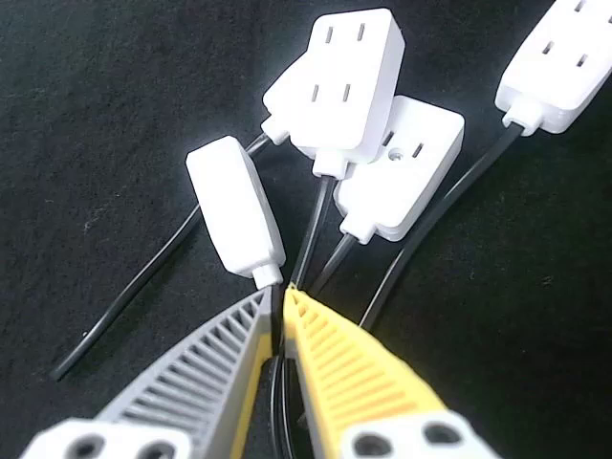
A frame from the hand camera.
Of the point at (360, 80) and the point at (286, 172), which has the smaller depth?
point at (360, 80)
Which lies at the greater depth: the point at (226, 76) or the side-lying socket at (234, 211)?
point at (226, 76)
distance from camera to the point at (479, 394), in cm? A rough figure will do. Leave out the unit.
14
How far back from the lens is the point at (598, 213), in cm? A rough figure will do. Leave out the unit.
15
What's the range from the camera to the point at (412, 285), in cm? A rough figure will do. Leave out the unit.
16
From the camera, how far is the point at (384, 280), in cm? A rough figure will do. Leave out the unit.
16
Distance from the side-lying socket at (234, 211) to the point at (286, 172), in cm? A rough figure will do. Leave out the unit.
4
